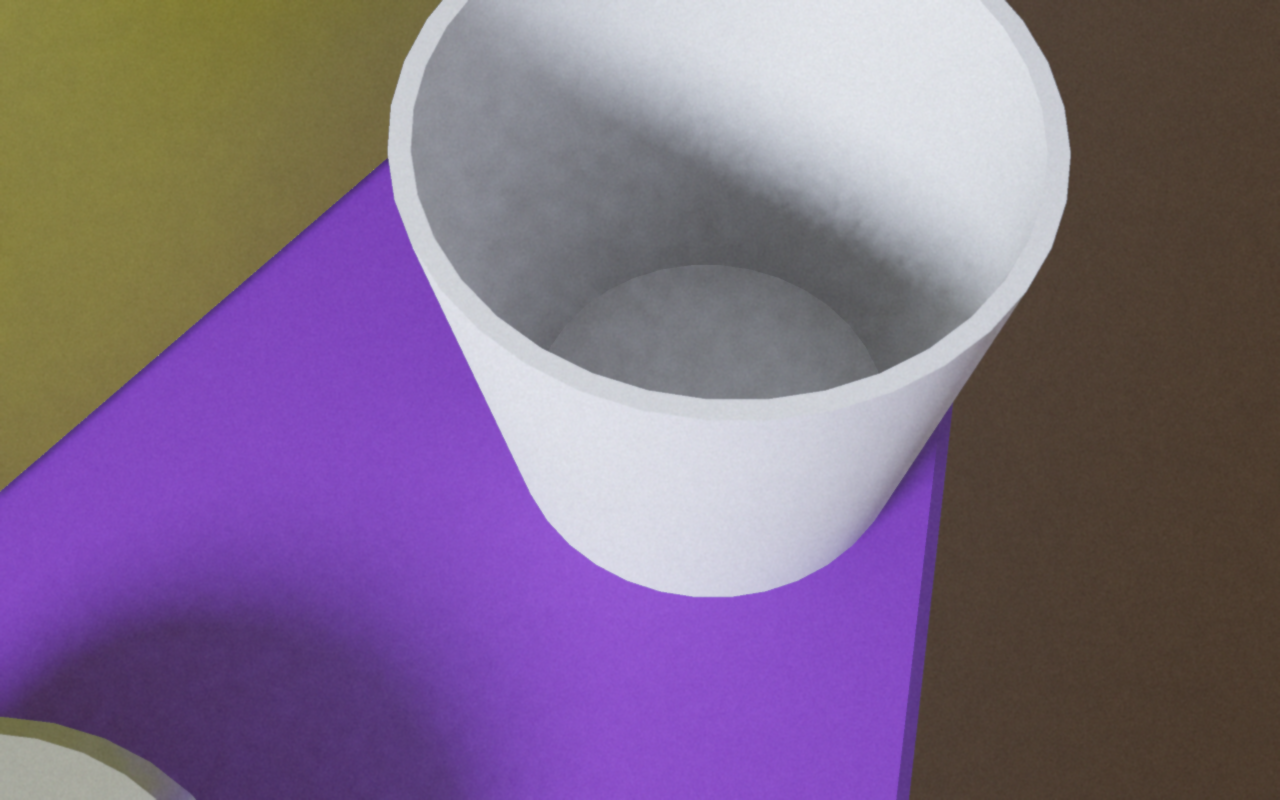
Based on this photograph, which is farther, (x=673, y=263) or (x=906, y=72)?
(x=673, y=263)

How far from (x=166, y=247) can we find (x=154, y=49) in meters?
0.041

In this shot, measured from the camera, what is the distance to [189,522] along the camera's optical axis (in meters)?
0.341

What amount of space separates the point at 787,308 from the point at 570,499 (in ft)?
0.214

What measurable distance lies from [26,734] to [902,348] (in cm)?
14.6

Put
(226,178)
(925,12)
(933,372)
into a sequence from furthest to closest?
1. (226,178)
2. (925,12)
3. (933,372)

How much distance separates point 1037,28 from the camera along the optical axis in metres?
1.604

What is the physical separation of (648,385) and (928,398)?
81mm

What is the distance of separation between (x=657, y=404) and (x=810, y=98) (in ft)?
0.284

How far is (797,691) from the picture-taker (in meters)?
0.326

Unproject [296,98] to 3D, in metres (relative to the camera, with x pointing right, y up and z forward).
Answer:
(-0.055, 0.048, 0.343)

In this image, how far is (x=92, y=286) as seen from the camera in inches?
12.92

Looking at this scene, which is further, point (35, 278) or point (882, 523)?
point (882, 523)

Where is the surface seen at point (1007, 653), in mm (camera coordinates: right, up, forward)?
(230, -159, 1336)

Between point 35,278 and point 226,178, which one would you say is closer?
point 35,278

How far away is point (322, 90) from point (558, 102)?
0.046 meters

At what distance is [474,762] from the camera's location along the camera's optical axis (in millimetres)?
320

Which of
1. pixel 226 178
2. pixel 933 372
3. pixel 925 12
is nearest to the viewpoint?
pixel 933 372

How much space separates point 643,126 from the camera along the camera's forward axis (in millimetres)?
337

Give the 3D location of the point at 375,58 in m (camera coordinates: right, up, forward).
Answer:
(-0.044, 0.057, 0.354)

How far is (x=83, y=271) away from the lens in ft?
1.064

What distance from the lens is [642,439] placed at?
0.894 feet

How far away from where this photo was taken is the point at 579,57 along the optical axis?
12.67 inches
